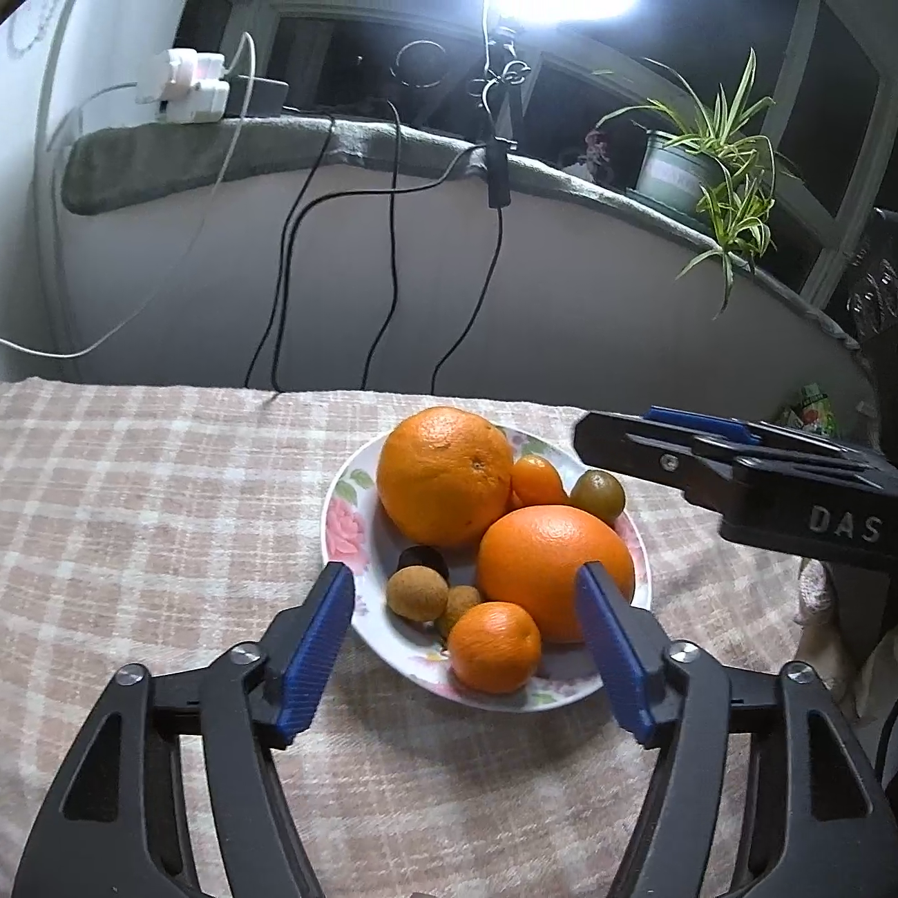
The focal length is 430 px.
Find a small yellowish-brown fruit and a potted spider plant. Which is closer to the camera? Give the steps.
Small yellowish-brown fruit: at (417, 590), depth ≈ 17.1 cm
Potted spider plant: at (713, 173), depth ≈ 37.1 cm
Comparison: 17.1 < 37.1
Closer: small yellowish-brown fruit
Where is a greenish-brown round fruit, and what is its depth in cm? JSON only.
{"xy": [597, 494], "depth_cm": 22.9}
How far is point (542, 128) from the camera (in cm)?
85.2
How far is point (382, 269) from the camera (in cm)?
38.3
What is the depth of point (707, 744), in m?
0.047
